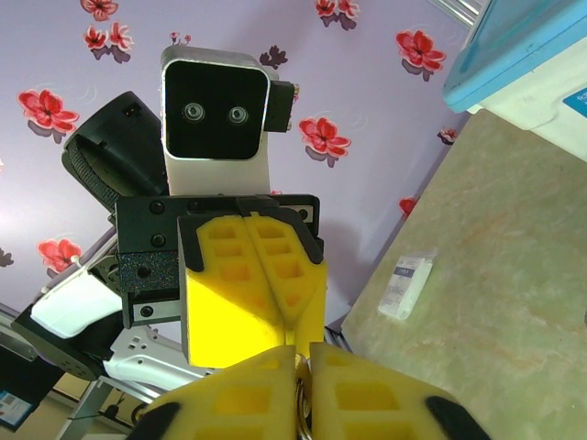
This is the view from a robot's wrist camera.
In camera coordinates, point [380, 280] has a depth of 26.5 inches.
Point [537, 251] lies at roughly 14.5 inches from the camera.
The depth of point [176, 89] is 5.3 inches.
